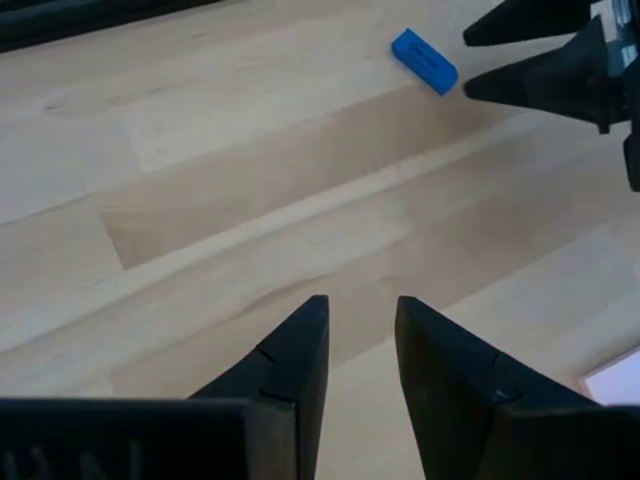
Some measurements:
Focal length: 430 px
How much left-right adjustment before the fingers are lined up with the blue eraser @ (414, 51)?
right: 5.0 cm

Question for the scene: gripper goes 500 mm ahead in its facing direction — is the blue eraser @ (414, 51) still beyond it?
no

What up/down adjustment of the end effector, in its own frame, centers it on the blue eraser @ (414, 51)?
up: 7.9 cm

